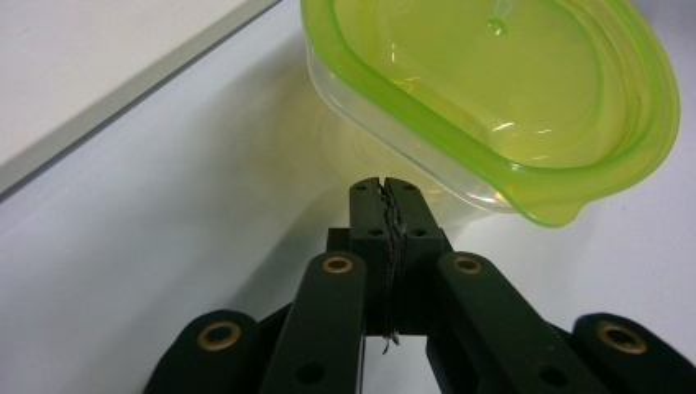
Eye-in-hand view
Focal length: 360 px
In terms of depth, which comes first from the camera: point (x=51, y=43) or point (x=560, y=243)?
Point (x=51, y=43)

Of point (x=58, y=105) and point (x=161, y=33), which sits deeper in the scene?
Point (x=161, y=33)

What's the distance to point (x=123, y=316) from the camera position?
4.0 inches

In the actual world, point (x=273, y=94) is how far from point (x=161, y=33)?
1.8 inches

Camera distance of point (x=137, y=334)?
3.9 inches

distance from camera to point (x=273, y=94)?
5.7 inches

Estimate, in the real 3D scene, the distance from point (x=58, y=105) to point (x=123, y=316).
2.7 inches

need distance point (x=51, y=43) to point (x=560, y=243)
7.8 inches

